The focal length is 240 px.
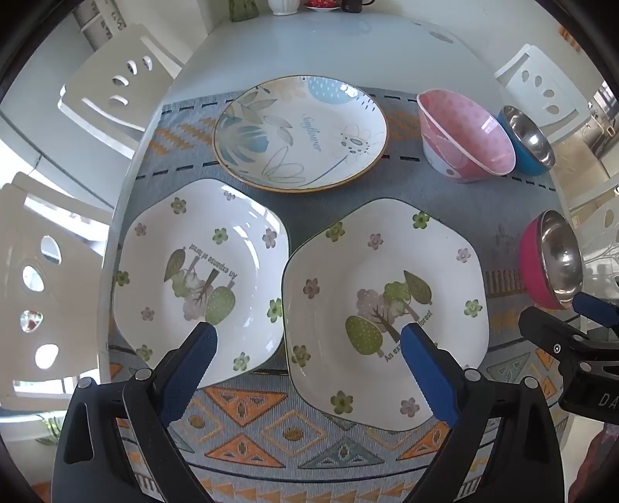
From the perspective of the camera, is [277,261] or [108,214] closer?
[277,261]

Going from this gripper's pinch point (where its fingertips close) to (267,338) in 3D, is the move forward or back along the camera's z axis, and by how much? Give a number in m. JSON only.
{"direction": "forward", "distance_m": 0.045}

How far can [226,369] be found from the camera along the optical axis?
0.170m

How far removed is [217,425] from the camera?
0.599 ft

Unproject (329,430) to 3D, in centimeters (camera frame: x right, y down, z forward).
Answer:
(2.1, 16.1, 18.0)

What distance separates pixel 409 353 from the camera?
95 millimetres

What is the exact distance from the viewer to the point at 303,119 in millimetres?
262

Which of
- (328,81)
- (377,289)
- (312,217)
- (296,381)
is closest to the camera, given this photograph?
(296,381)

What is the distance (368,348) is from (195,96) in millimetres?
444

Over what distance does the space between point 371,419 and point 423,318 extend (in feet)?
0.331

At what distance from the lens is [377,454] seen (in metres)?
0.169

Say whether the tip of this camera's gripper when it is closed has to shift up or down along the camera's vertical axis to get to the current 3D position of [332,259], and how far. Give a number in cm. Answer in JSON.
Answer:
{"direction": "up", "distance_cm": 3.4}

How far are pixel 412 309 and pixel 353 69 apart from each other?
386mm

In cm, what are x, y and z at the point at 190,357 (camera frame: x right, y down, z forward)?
(-4.6, 3.9, 8.0)

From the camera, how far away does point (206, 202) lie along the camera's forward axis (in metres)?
0.219

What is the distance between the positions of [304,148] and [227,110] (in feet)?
0.376

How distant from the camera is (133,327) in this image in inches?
7.18

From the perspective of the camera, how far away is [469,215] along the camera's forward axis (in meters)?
0.232

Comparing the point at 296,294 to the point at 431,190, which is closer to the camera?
the point at 296,294

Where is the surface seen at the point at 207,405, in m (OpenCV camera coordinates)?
(-0.099, 0.146, 0.188)

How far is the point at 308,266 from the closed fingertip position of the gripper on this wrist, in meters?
0.062

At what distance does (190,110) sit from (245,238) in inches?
10.19

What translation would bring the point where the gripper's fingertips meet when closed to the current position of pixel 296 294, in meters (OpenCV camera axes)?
(-0.008, -0.007, 0.048)

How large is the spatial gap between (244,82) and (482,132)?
371mm

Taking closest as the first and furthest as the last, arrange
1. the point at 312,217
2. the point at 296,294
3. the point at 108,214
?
the point at 296,294
the point at 312,217
the point at 108,214

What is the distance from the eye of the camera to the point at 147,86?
0.372m

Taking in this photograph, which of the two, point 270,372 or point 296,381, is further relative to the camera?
point 270,372
